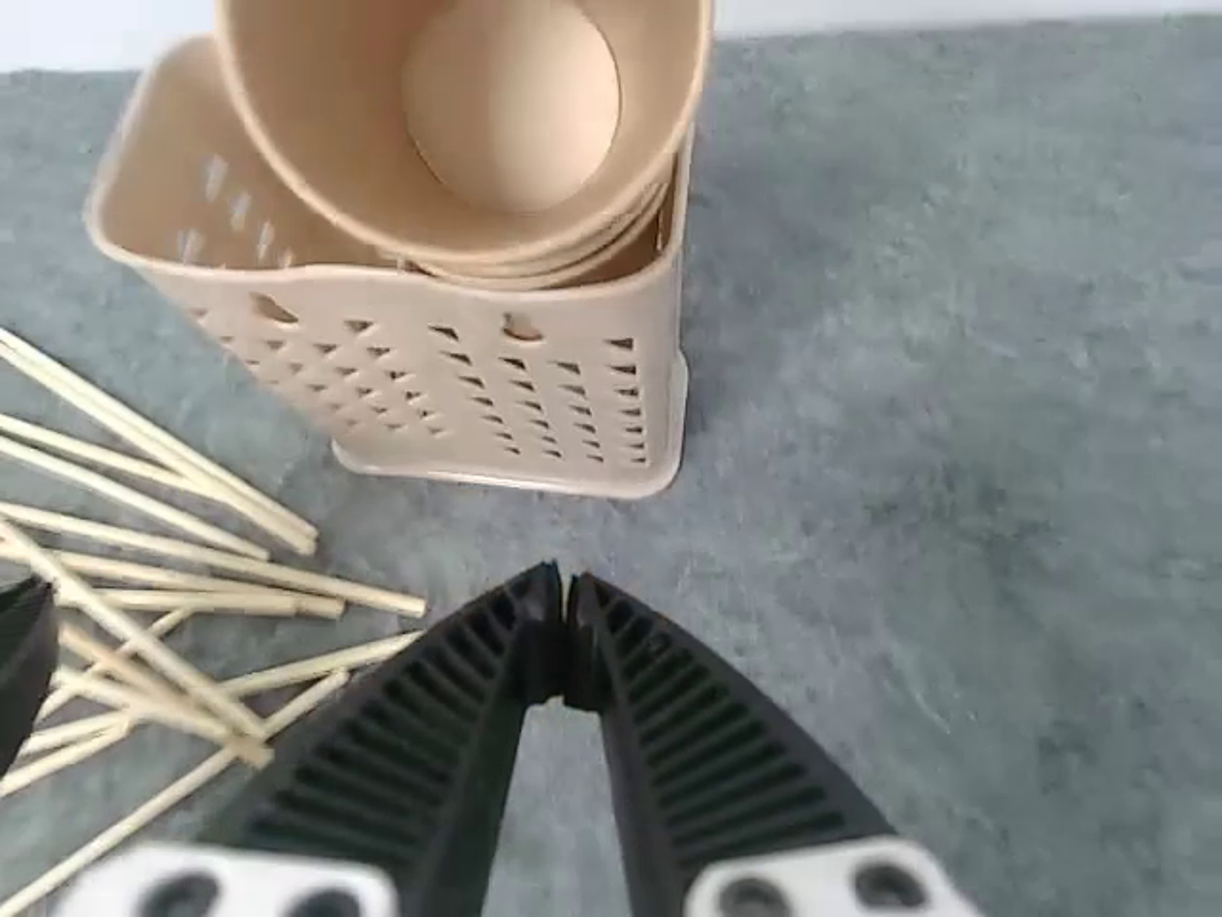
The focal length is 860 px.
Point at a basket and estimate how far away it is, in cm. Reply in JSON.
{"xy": [497, 381], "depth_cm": 24.8}
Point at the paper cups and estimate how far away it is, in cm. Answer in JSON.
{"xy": [508, 94], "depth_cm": 20.9}
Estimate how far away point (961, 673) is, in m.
0.311
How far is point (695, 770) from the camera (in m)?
0.092
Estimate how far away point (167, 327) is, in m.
0.395
